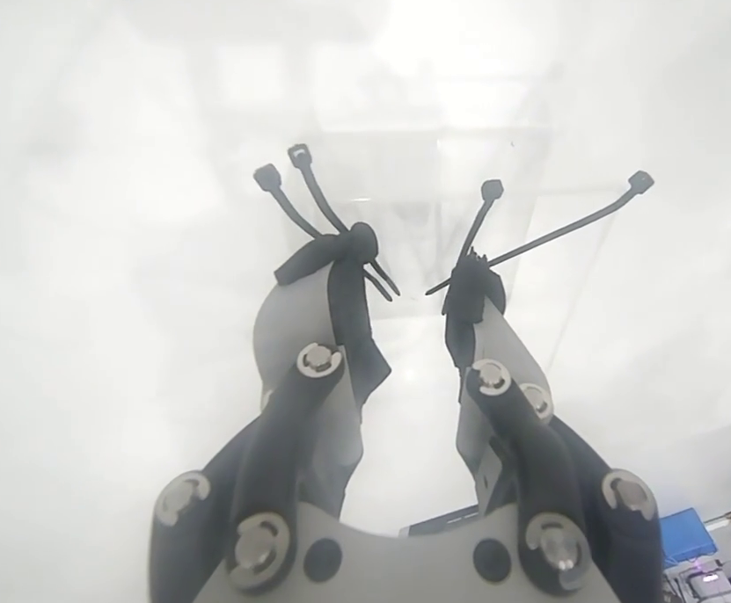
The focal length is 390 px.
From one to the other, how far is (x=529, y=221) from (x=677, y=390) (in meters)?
0.20

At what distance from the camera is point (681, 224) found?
0.515ft

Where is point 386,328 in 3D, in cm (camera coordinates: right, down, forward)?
(1.2, 1.3, 19.3)

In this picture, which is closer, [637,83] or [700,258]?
[637,83]

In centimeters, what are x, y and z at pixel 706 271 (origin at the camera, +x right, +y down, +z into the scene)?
(17.4, -1.5, 17.7)

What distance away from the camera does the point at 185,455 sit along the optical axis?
258 mm

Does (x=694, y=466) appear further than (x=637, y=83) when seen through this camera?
Yes

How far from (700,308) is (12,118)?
302 mm

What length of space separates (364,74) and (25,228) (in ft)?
0.42

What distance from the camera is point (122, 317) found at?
18.0cm

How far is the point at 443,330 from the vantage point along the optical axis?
195 mm

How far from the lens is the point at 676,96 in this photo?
12.0 cm

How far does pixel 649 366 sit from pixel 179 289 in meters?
0.27

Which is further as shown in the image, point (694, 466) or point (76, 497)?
point (694, 466)

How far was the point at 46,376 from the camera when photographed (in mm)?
202

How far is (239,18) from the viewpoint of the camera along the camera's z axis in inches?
4.24

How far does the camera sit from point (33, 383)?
205mm

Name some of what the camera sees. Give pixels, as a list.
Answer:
- clear plastic box (548, 172)
